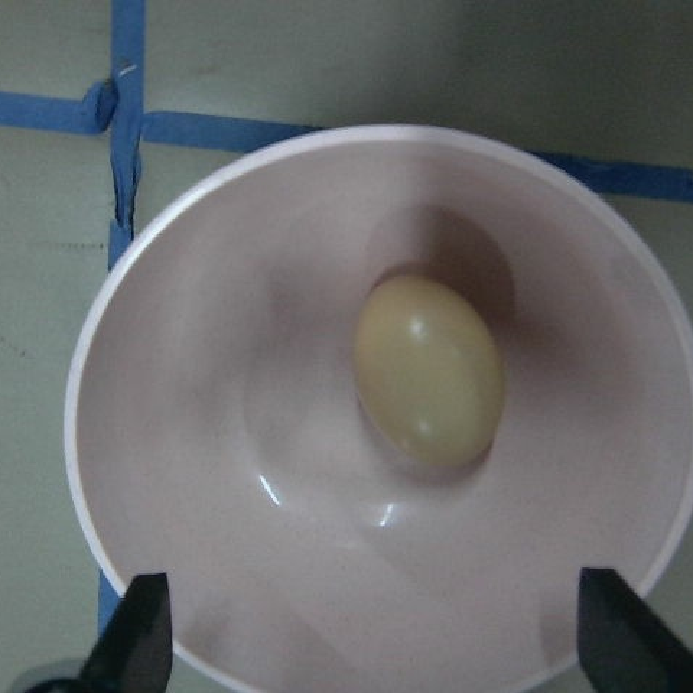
Image vertical correction to aim the gripper at the egg ... Up.
TCP to the egg along tool axis ... 1.5 centimetres.
sideways alignment to the egg ... 1.6 centimetres to the right.
